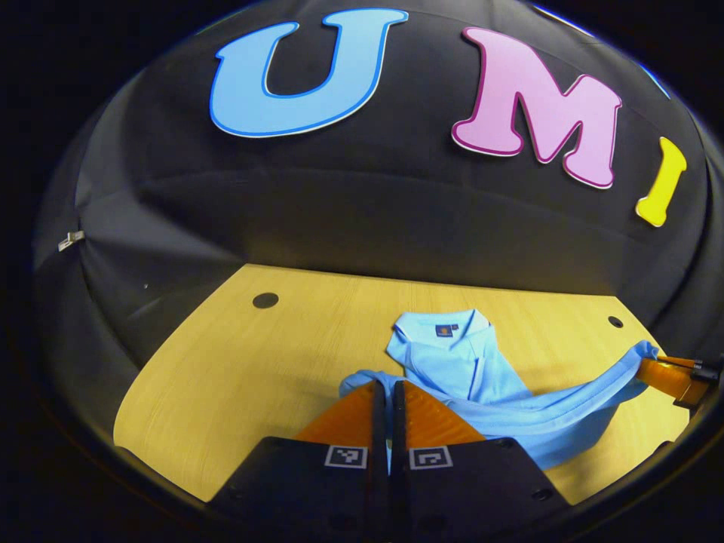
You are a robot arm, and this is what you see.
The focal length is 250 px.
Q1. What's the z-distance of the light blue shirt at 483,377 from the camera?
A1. 273 millimetres

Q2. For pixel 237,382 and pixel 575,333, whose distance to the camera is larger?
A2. Pixel 575,333

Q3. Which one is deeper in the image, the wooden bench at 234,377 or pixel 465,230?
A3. Pixel 465,230

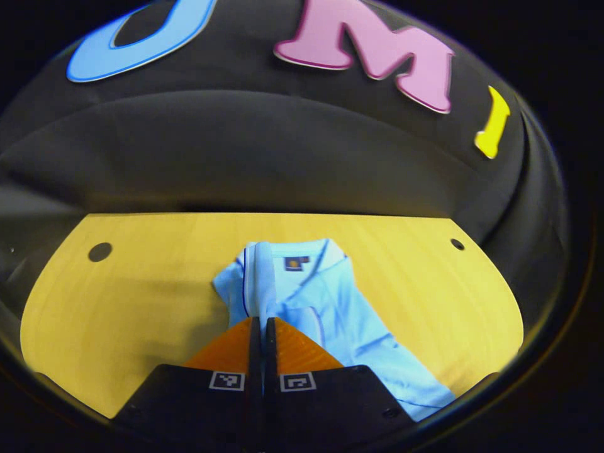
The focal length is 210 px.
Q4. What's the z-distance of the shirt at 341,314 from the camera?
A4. 224 millimetres

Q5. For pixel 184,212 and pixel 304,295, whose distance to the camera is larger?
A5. Pixel 184,212

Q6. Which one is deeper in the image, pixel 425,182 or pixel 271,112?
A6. Pixel 425,182

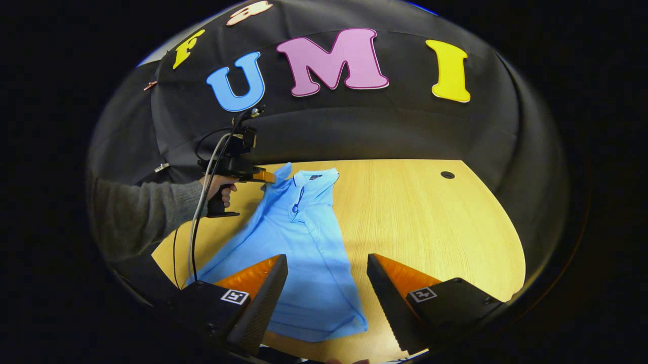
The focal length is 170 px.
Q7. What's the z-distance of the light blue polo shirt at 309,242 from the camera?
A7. 317 millimetres

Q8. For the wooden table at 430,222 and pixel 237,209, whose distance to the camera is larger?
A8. Pixel 237,209

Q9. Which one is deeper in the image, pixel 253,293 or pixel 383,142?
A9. Pixel 383,142

